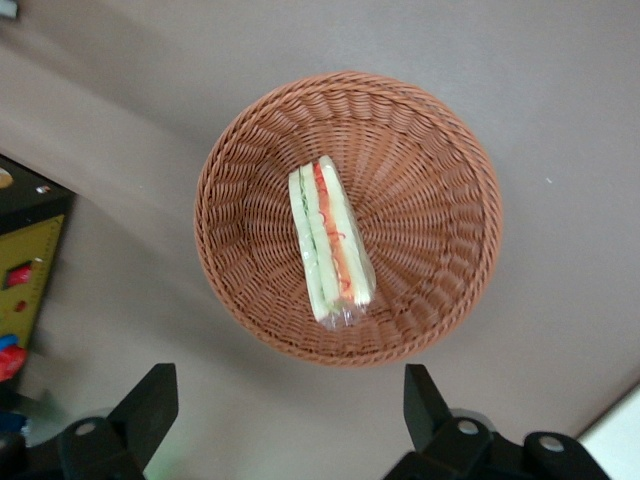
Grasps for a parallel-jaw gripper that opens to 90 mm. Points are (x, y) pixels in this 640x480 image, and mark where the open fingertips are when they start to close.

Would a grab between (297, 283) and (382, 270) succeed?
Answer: Yes

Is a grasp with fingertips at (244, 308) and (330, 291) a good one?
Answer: No

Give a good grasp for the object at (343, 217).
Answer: [[297, 277], [368, 248]]

